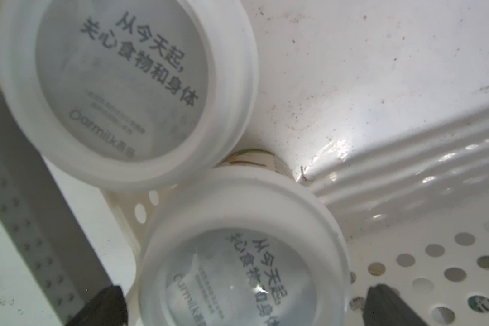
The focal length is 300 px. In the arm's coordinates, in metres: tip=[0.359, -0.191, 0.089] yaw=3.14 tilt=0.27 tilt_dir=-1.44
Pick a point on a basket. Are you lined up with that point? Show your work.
Basket: pixel (430, 1)
Where the gripper would land: (247, 292)
Gap right in the picture ≈ 0.085 m
Gap up in the picture ≈ 0.094 m
Picture right, in the arm's axes = (cos(yaw), sin(yaw)) = (cos(3.14), sin(3.14)) = (-1.000, 0.002)
Picture up, in the arm's axes = (-sin(yaw), cos(yaw)) = (-0.002, -1.000)
Move = gap right · picture right + gap up · picture up = 0.085 · (-1.000, 0.002) + 0.094 · (-0.002, -1.000) = (-0.085, -0.094) m
Target = tip + move = (0.359, -0.191) + (-0.085, -0.094) = (0.274, -0.285) m
Distance to move = √((-0.085)² + (-0.094)²) = 0.127 m
Lined up (within 0.02 m)? 0.127 ≥ 0.02, so no
